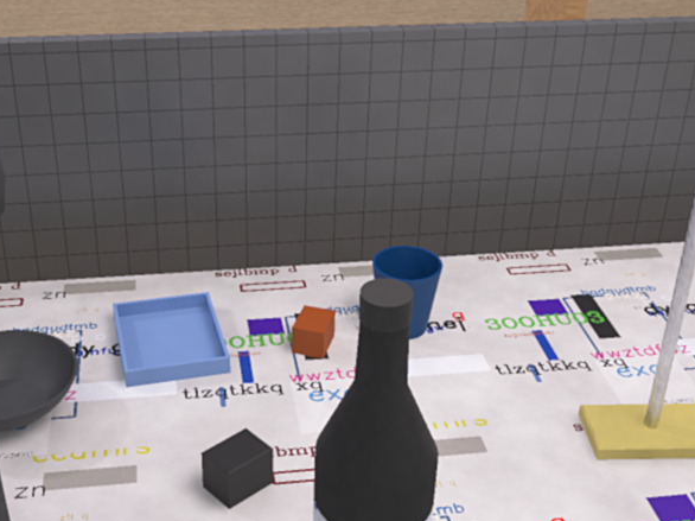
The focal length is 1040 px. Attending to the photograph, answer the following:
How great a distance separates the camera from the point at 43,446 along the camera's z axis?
0.91m

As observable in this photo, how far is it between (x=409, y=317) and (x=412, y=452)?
8.6 centimetres

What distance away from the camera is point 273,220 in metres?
1.27

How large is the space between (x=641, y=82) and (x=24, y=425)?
0.81m

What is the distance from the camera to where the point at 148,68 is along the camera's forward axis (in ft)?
3.77

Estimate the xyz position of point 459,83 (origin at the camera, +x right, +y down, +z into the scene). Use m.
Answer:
(0.131, -0.207, 1.226)

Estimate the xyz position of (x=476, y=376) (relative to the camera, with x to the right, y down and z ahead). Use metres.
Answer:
(0.125, 0.113, 1.024)

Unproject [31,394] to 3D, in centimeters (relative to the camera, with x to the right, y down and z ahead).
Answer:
(-29.5, 12.5, 96.6)

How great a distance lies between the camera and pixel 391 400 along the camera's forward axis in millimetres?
605

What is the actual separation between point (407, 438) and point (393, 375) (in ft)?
0.14

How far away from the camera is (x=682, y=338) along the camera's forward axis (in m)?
1.09

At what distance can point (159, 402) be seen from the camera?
0.97 metres

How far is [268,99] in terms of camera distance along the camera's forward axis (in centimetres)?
119.2

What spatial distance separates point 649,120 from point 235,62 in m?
0.52

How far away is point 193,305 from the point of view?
1104 mm

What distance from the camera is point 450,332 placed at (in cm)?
108.7
